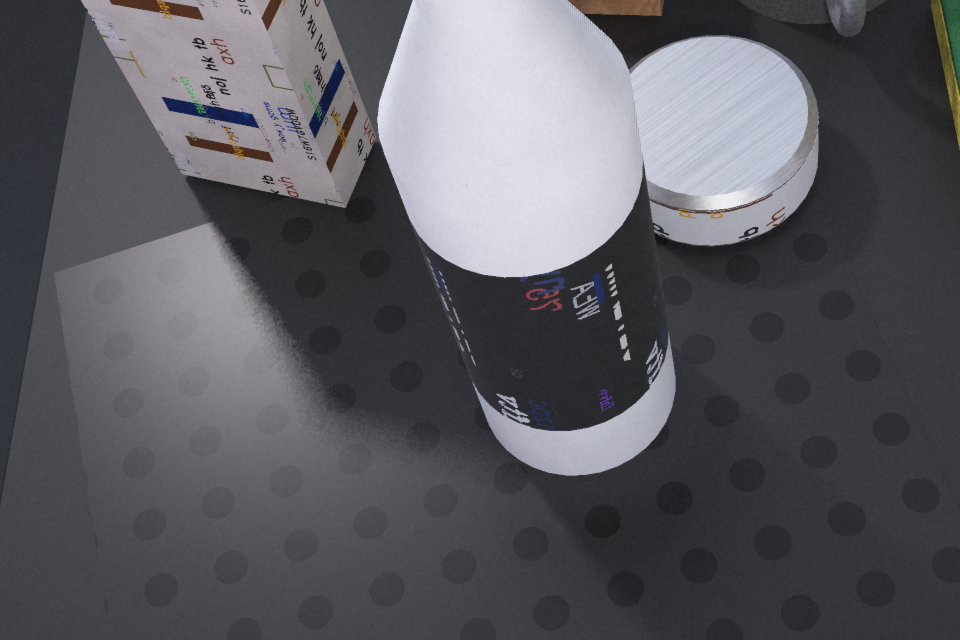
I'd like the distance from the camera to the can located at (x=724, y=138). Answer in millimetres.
649mm
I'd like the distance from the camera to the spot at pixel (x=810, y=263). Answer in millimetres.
656mm
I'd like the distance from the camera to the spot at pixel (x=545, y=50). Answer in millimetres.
445mm
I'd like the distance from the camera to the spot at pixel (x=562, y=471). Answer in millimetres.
627mm
